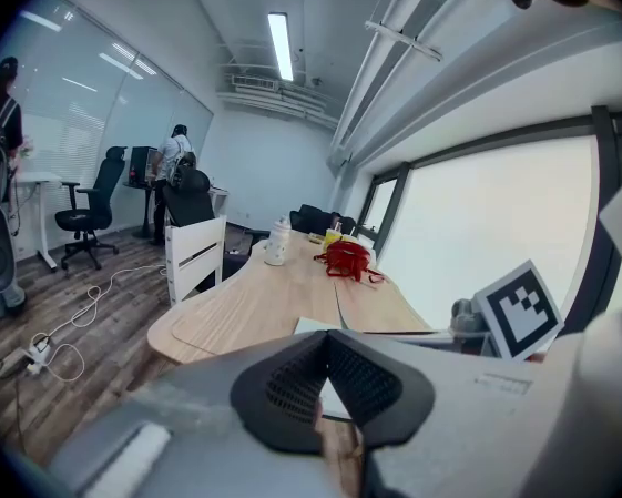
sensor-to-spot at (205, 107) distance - 2.37 metres
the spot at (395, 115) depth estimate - 1.11 metres
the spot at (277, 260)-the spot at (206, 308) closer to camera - the spot at (206, 308)
